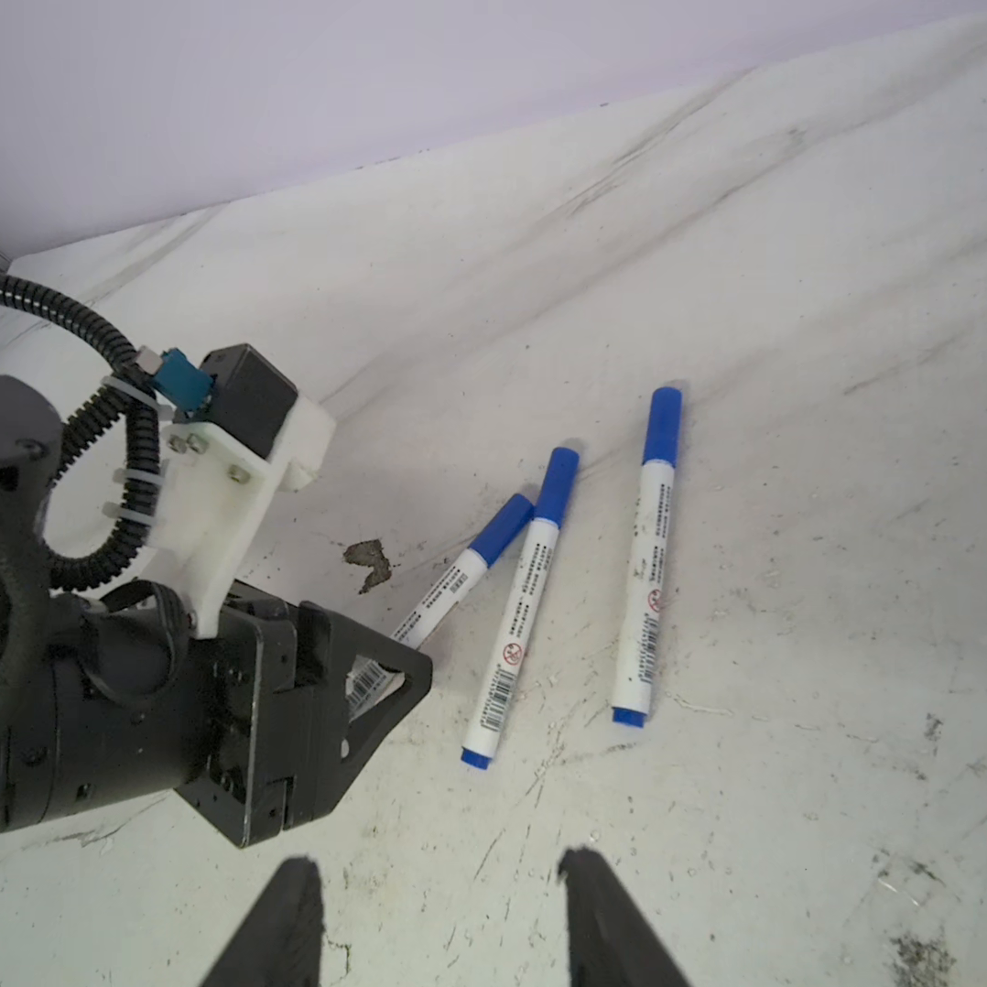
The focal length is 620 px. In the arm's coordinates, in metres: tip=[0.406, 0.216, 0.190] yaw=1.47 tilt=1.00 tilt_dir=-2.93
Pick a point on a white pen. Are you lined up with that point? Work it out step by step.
White pen: at (489, 711)
Spot straight below the gripper: (620, 866)
Error right in the picture ≈ -0.046 m
Error up in the picture ≈ 0.056 m
Picture right, in the arm's axes = (cos(yaw), sin(yaw)) = (cos(1.47), sin(1.47)) = (0.101, 0.995)
Picture up, in the arm's axes = (-sin(yaw), cos(yaw)) = (-0.995, 0.101)
Move = error right × picture right + error up × picture up = -0.046 × (0.101, 0.995) + 0.056 × (-0.995, 0.101) = (-0.060, -0.040) m
Goal = tip + move = (0.406, 0.216) + (-0.060, -0.040) = (0.346, 0.176) m
Length of the move = √((-0.060)² + (-0.040)²) = 0.072 m
Lined up (within 0.02 m)? 0.072 ≥ 0.02, so no
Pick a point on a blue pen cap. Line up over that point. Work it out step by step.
Blue pen cap: at (667, 398)
Spot straight below the gripper: (620, 866)
Error right in the picture ≈ 0.048 m
Error up in the picture ≈ 0.173 m
Picture right, in the arm's axes = (cos(yaw), sin(yaw)) = (cos(1.47), sin(1.47)) = (0.101, 0.995)
Picture up, in the arm's axes = (-sin(yaw), cos(yaw)) = (-0.995, 0.101)
Move = error right × picture right + error up × picture up = 0.048 × (0.101, 0.995) + 0.173 × (-0.995, 0.101) = (-0.167, 0.065) m
Goal = tip + move = (0.406, 0.216) + (-0.167, 0.065) = (0.239, 0.281) m
Length of the move = √((-0.167)² + 0.065²) = 0.179 m
Lined up before moving (within 0.02 m)? 0.179 ≥ 0.02, so no
